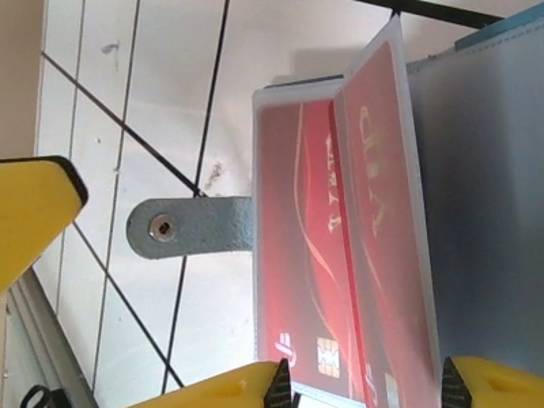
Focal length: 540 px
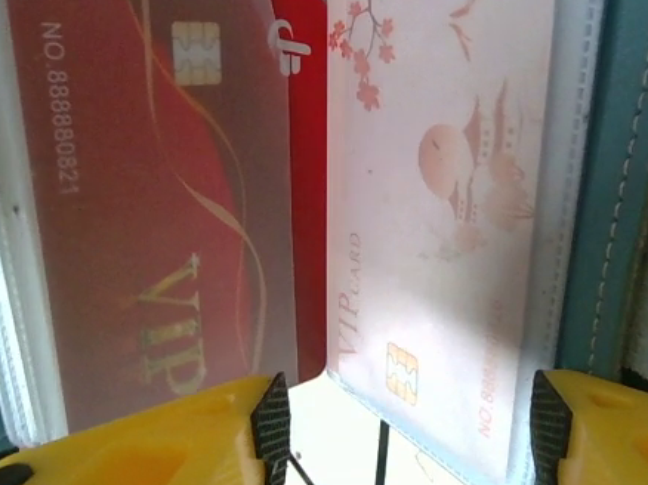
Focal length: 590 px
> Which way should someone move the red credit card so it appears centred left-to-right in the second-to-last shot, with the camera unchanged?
Left
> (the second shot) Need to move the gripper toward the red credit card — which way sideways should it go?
Left
